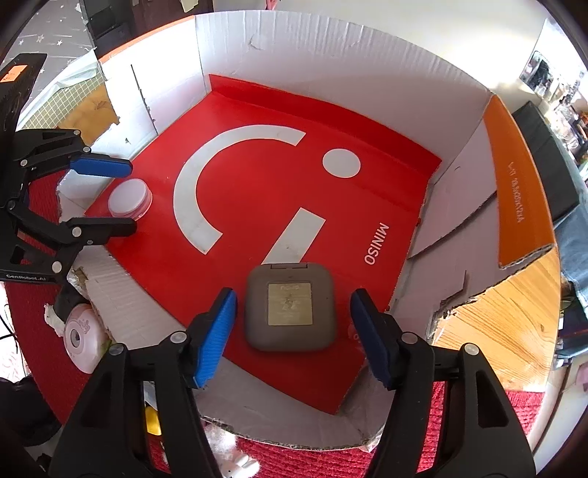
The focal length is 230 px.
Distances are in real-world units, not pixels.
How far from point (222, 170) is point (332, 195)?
3.56 inches

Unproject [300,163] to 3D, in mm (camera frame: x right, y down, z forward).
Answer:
(7, -58, 178)

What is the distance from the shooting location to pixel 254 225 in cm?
15.6

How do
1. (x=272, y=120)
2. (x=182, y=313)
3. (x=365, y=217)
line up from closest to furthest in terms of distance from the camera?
(x=182, y=313) < (x=365, y=217) < (x=272, y=120)

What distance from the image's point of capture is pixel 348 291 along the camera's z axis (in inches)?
5.50

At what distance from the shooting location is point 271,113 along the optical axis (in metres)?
0.203

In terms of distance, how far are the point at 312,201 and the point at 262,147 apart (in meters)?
0.067

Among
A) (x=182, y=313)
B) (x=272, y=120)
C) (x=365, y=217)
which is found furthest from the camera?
(x=272, y=120)

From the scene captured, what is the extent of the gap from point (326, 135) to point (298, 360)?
7.21 inches

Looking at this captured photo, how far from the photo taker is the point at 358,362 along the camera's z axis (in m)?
0.122

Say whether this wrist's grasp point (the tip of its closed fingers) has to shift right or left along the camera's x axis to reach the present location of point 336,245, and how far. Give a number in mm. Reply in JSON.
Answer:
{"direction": "right", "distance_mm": 29}

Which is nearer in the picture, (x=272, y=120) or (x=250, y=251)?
(x=250, y=251)

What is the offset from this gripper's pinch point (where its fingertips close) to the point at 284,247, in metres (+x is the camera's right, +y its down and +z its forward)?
(-0.006, -0.029, 0.021)

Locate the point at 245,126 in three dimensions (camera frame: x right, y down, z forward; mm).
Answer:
(-44, -103, 195)

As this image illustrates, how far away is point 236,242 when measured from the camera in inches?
5.95

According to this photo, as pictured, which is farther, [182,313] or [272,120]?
[272,120]

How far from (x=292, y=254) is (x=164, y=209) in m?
0.108

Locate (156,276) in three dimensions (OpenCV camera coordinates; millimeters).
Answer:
(-97, 29, 140)

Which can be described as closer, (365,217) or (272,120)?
(365,217)

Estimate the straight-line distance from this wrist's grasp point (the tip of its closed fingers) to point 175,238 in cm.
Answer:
9.5

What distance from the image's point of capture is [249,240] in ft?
0.499

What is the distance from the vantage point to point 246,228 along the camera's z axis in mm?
155

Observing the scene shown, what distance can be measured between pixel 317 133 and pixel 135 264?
0.190m

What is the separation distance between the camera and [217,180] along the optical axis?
17.1 centimetres

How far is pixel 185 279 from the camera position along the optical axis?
0.458 feet

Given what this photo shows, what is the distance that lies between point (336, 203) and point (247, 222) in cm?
6.6
